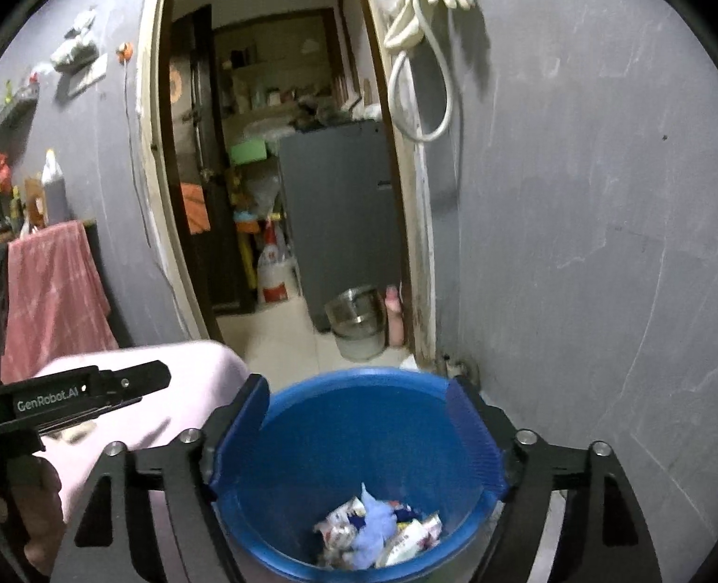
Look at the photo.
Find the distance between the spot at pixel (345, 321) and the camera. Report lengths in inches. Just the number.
40.2
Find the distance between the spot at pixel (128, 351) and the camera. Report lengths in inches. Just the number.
12.5
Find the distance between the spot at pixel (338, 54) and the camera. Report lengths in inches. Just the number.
59.1
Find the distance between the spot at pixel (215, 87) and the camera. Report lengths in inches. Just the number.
47.5
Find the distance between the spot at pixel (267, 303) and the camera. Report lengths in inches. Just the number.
66.8
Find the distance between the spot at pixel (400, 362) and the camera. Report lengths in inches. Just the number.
39.9
